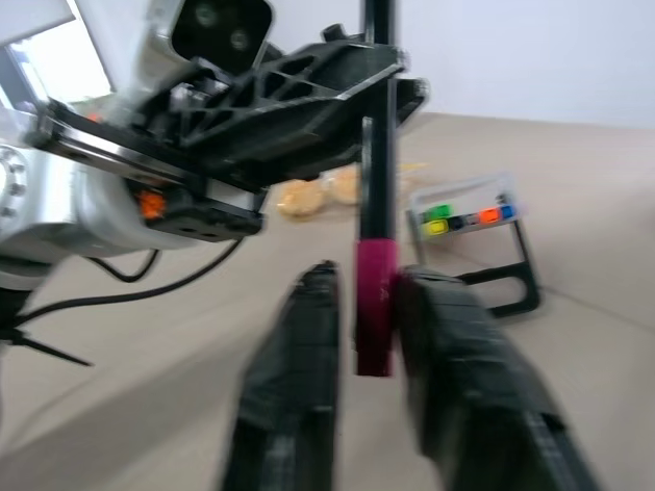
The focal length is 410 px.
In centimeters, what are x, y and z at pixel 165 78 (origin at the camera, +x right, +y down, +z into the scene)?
(-6.1, -6.3, 15.2)

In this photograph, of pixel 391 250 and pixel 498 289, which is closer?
pixel 391 250

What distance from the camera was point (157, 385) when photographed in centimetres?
31.4

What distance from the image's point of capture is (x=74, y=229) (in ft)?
0.610

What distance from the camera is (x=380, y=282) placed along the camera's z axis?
9.7 centimetres

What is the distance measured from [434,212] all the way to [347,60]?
0.219m

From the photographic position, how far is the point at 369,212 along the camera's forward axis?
100 millimetres

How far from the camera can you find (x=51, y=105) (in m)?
0.113

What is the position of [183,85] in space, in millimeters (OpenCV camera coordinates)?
(-53, -59, 150)

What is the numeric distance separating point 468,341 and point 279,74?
0.088 metres

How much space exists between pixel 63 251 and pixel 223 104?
0.429ft

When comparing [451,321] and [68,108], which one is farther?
[68,108]

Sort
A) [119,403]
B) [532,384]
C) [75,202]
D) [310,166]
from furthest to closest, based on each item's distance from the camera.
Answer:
[119,403], [75,202], [310,166], [532,384]

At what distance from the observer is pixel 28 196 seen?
0.184m

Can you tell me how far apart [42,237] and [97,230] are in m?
0.034

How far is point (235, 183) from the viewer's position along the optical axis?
0.477 feet

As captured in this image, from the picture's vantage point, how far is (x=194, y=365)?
324mm

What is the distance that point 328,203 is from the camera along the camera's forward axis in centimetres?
53.1

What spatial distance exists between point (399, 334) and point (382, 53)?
0.068m

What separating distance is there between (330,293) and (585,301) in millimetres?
286

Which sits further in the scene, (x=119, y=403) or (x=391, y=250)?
(x=119, y=403)

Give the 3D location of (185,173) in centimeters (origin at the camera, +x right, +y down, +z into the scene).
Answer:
(-4.7, -2.4, 13.4)

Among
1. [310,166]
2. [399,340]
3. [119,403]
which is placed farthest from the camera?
[119,403]
